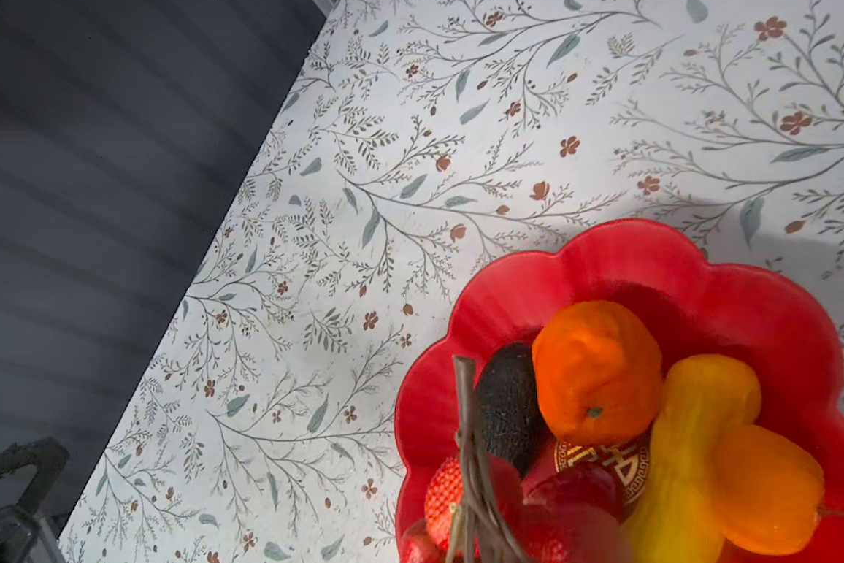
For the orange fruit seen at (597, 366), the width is 0.066 meters.
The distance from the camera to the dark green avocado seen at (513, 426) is 0.296 meters.
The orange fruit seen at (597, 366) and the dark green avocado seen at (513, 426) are 0.066 meters apart.
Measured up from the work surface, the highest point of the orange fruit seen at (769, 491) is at 0.063 meters.
